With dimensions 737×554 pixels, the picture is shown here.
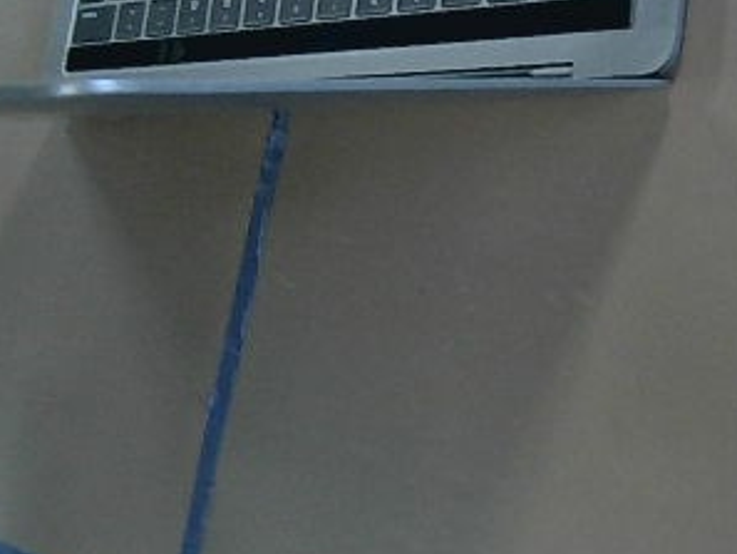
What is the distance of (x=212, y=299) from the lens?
447 mm

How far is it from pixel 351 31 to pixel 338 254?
0.263ft

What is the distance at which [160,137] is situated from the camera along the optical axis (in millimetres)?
481

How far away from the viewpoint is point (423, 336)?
0.381m

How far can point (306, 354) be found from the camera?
413 mm

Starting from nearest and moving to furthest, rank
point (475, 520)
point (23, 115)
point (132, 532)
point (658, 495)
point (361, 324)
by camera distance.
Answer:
1. point (658, 495)
2. point (475, 520)
3. point (361, 324)
4. point (132, 532)
5. point (23, 115)

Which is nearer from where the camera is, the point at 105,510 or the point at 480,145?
the point at 480,145

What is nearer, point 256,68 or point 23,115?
point 256,68

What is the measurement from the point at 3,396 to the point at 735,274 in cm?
33.3

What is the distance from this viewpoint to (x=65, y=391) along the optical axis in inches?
19.43

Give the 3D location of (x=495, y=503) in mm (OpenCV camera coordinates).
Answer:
(39, 69, 355)

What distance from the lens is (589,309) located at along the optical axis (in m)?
0.343

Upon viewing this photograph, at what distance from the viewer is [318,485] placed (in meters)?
0.401

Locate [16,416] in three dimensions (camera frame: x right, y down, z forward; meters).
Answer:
(-0.148, 0.058, 0.511)

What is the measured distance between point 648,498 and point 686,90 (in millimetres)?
119

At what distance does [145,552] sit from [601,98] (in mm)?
243

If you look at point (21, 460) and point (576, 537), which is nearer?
point (576, 537)

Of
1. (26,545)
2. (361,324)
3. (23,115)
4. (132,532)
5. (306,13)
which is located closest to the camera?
(361,324)

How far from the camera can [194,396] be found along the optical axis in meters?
0.445

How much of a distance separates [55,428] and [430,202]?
0.662 ft

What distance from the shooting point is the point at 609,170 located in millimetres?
345

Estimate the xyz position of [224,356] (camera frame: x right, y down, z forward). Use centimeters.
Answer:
(-5.3, 2.9, 43.8)
